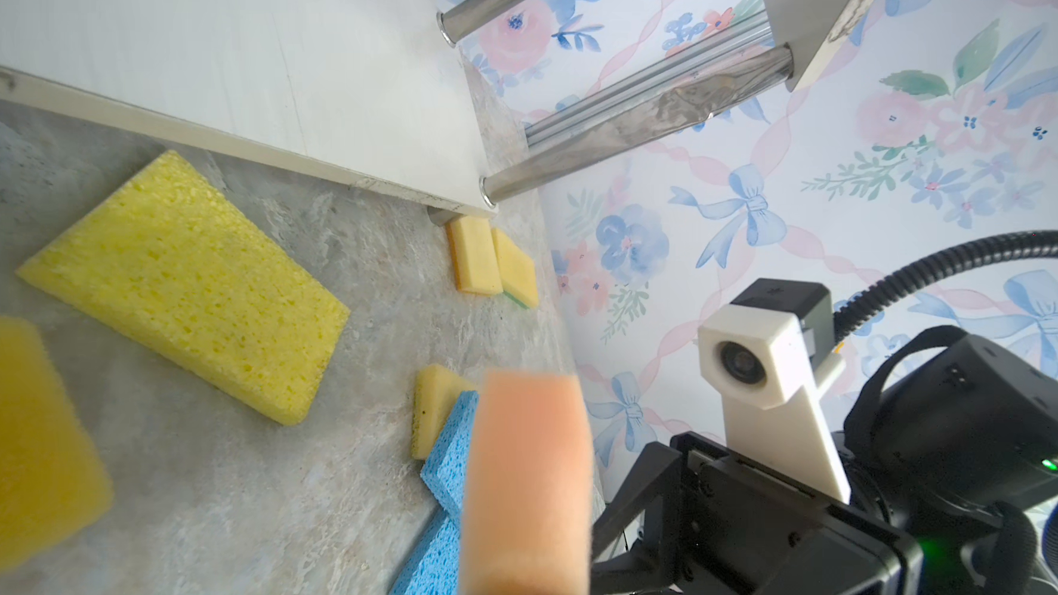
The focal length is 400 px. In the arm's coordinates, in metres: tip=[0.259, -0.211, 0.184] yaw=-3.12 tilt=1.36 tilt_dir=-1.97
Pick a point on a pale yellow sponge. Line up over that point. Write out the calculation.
Pale yellow sponge: pixel (163, 262)
Where the gripper would land: (134, 576)
Error right in the image ≈ -0.051 m, after correcting for the viewing angle (in raw pixels, the point is right of the landing spot)
Error up in the image ≈ 0.108 m
Image right, in the arm's axes = (cos(yaw), sin(yaw)) = (cos(-3.12), sin(-3.12)) = (-1.000, -0.022)
Image up, in the arm's axes = (-sin(yaw), cos(yaw)) = (0.022, -1.000)
Move = error right × image right + error up × image up = -0.051 × (-1.000, -0.022) + 0.108 × (0.022, -1.000) = (0.053, -0.107) m
Target = tip + move = (0.259, -0.211) + (0.053, -0.107) = (0.312, -0.318) m
Length of the move = √(0.053² + (-0.107)²) = 0.119 m
Lined up already (within 0.02 m)? 0.119 ≥ 0.02, so no
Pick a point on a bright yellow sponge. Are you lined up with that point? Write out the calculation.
Bright yellow sponge: pixel (438, 385)
Where the gripper would land: (134, 576)
Error right in the image ≈ 0.139 m
Error up in the image ≈ 0.132 m
Image right, in the arm's axes = (cos(yaw), sin(yaw)) = (cos(-3.12), sin(-3.12)) = (-1.000, -0.022)
Image up, in the arm's axes = (-sin(yaw), cos(yaw)) = (0.022, -1.000)
Move = error right × image right + error up × image up = 0.139 × (-1.000, -0.022) + 0.132 × (0.022, -1.000) = (-0.136, -0.135) m
Target = tip + move = (0.259, -0.211) + (-0.136, -0.135) = (0.123, -0.346) m
Length of the move = √((-0.136)² + (-0.135)²) = 0.192 m
Lined up (within 0.02 m)? 0.192 ≥ 0.02, so no
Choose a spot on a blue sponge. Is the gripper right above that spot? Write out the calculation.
Blue sponge: pixel (446, 466)
Where the gripper would land: (134, 576)
Error right in the image ≈ 0.144 m
Error up in the image ≈ 0.071 m
Image right, in the arm's axes = (cos(yaw), sin(yaw)) = (cos(-3.12), sin(-3.12)) = (-1.000, -0.022)
Image up, in the arm's axes = (-sin(yaw), cos(yaw)) = (0.022, -1.000)
Move = error right × image right + error up × image up = 0.144 × (-1.000, -0.022) + 0.071 × (0.022, -1.000) = (-0.142, -0.074) m
Target = tip + move = (0.259, -0.211) + (-0.142, -0.074) = (0.117, -0.285) m
Length of the move = √((-0.142)² + (-0.074)²) = 0.160 m
Lined up (within 0.02 m)? 0.160 ≥ 0.02, so no
